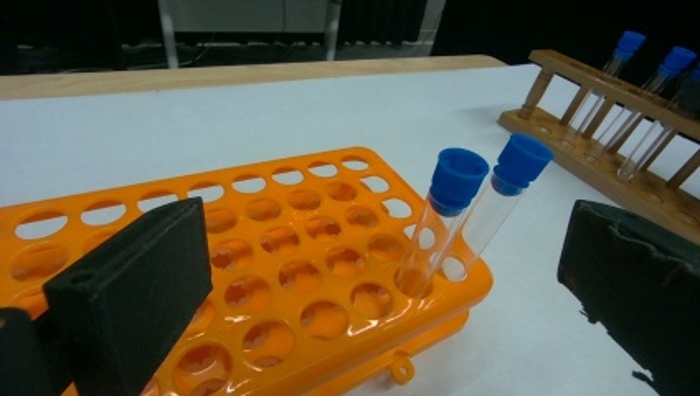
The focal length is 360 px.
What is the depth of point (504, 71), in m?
0.571
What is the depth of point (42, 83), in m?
0.357
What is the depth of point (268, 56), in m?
2.046
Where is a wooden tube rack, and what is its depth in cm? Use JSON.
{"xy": [649, 195], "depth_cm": 32.3}
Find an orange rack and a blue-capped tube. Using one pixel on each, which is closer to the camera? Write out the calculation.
Orange rack: pixel (307, 324), depth ≈ 14.2 cm
Blue-capped tube: pixel (459, 172), depth ≈ 11.6 cm
Comparison: 11.6 < 14.2
Closer: blue-capped tube
